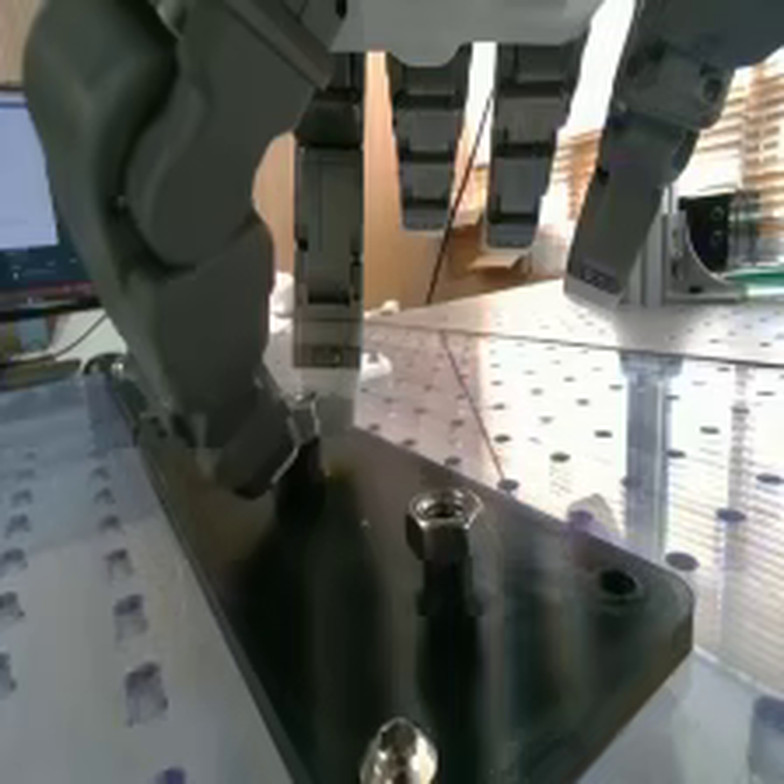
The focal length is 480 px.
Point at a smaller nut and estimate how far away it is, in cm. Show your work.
Location: (446, 509)
Edges: (407, 530), (467, 530)
Span in the image = 467 − 407 = 60 px
Actual span ≈ 1.1 cm
Depth = focal length × actual span / span in the image = 480 × 1.1 / 60 = 8.8 cm
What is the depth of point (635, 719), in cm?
7.1
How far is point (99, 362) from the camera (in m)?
0.684
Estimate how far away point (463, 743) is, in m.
0.063
